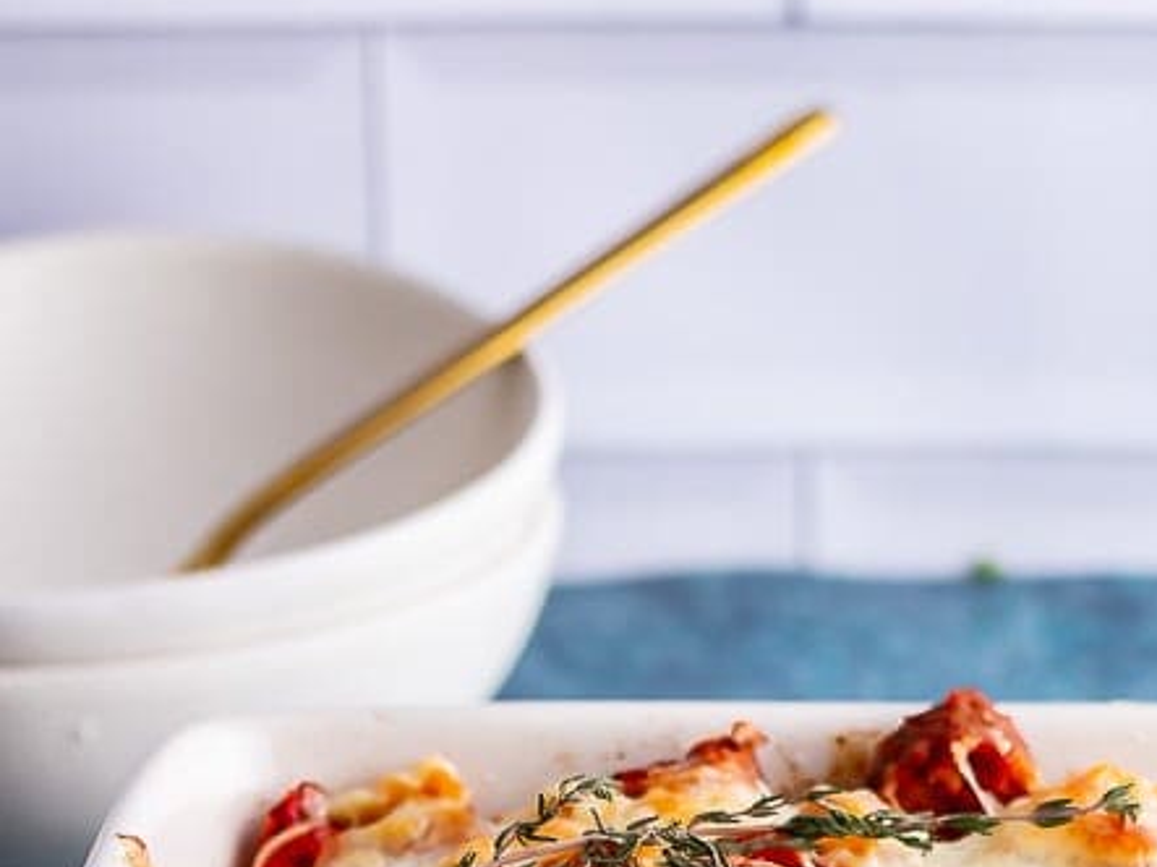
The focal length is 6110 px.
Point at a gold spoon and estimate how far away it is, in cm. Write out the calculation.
Location: (502, 338)
Opposite edges: (178, 570), (826, 113)
Apparent size = √((826 - 178)² + (570 - 113)²) = 793 px
Physical size ≈ 13.9 cm
Distance from the camera = focal length · physical size / apparent size = 6110 · 13.9 / 793 = 107.1 cm
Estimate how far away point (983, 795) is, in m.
0.848
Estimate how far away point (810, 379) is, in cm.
121.6
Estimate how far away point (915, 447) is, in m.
1.219
